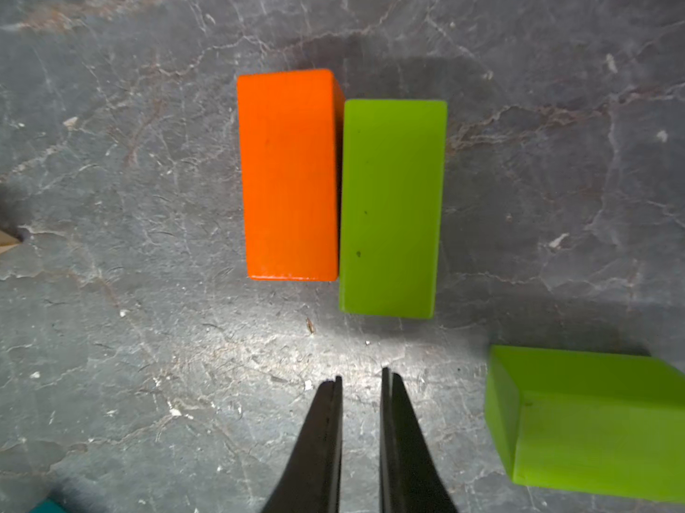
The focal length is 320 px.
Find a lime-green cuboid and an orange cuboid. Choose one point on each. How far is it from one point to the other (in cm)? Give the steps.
Lime-green cuboid: pixel (391, 207), depth ≈ 9.4 cm
Orange cuboid: pixel (288, 173), depth ≈ 9.8 cm
Difference in the image plane ≈ 3.3 cm
Depth difference = 9.8 − 9.4 = 0.4 cm
Distance = √(difference in the image plane² + depth difference²) = √(3.3² + 0.4²) = 3.3 cm
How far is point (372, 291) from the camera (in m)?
0.097
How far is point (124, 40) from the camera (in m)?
0.130
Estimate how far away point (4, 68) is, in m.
0.137
